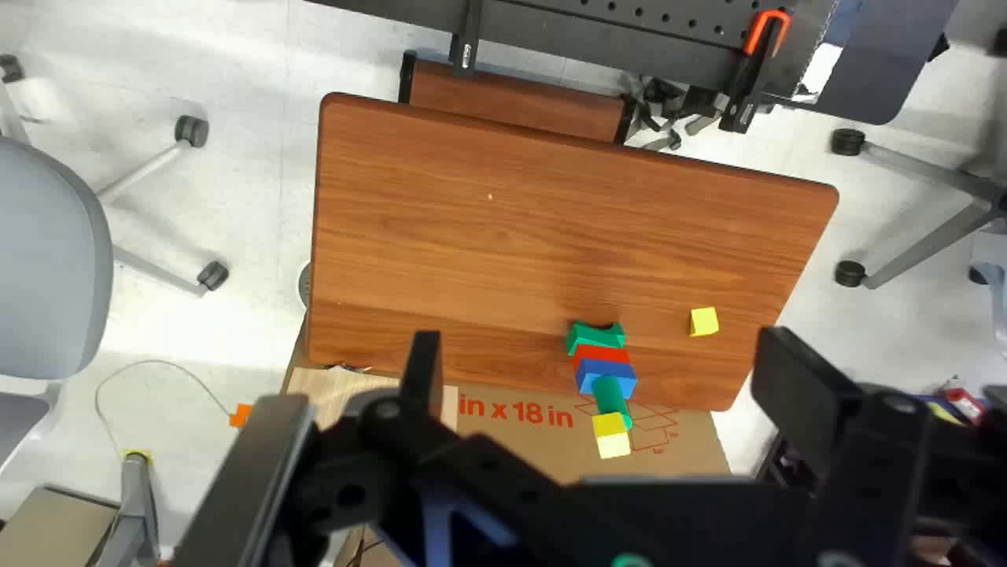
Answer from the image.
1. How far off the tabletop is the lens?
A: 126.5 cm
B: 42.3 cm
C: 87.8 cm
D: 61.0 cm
D
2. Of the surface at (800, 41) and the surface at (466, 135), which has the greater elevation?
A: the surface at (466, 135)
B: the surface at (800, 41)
B
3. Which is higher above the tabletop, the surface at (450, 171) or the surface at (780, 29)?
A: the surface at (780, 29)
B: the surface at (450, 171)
A
